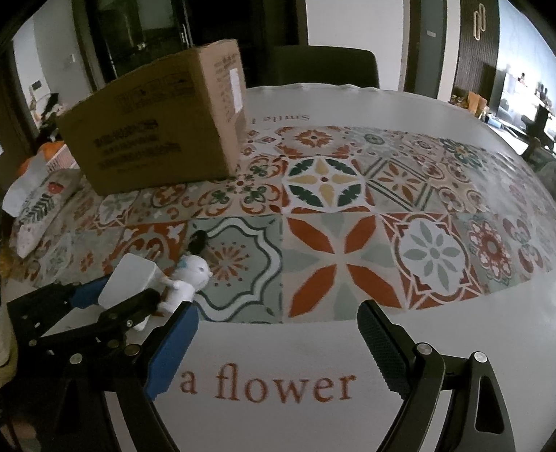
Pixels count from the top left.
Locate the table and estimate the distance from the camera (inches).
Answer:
345,355, 4.8 inches
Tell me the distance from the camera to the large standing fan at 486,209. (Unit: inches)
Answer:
no large standing fan in this image
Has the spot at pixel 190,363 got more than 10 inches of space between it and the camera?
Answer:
nope
